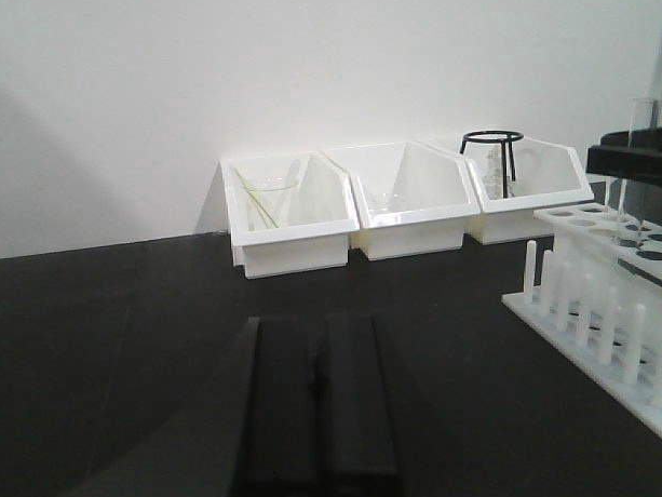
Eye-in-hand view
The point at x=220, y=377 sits 0.095m from the camera.
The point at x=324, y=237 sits 0.643m from the camera.
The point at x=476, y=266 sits 0.654m from the camera.
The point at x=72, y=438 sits 0.405m from the camera.
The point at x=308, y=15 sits 0.764m from the camera.
